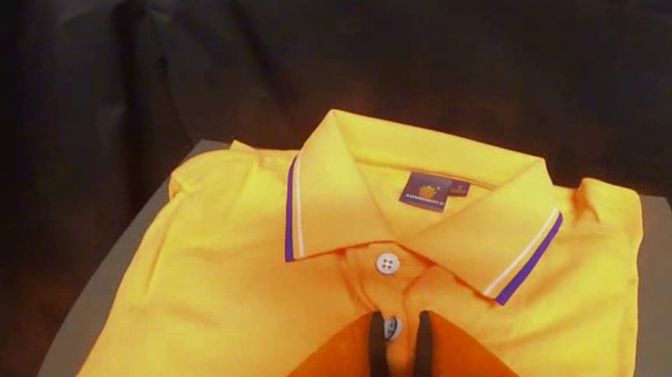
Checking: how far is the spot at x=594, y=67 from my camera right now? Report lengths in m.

0.493 metres

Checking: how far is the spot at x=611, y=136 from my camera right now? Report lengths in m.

0.572 metres

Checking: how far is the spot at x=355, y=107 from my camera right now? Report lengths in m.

0.717 metres

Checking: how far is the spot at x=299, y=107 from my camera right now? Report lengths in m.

0.756 metres

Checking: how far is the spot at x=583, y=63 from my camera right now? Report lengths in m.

0.497 metres

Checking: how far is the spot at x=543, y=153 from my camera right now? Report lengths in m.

0.653 metres

